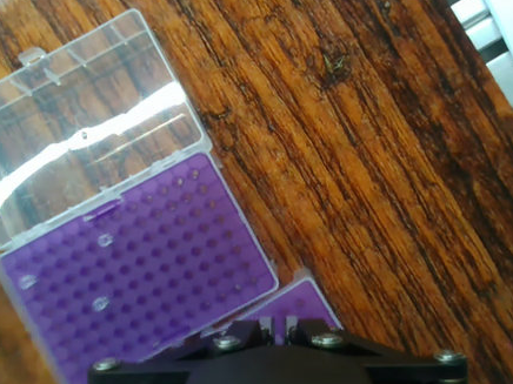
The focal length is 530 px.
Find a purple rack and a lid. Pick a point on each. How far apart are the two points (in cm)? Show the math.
Purple rack: at (134, 275), depth ~ 27.1 cm
Lid: at (87, 120), depth ~ 31.4 cm
Difference across the image ~ 9.3 cm
Depth difference = 31.4 - 27.1 = 4.3 cm
Straight-line distance = sqrt(difference across the image**2 + depth difference**2) = sqrt(9.3**2 + 4.3**2) = 10.2 cm
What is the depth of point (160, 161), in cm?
31.4
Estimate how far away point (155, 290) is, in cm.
27.1
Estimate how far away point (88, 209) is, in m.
0.271
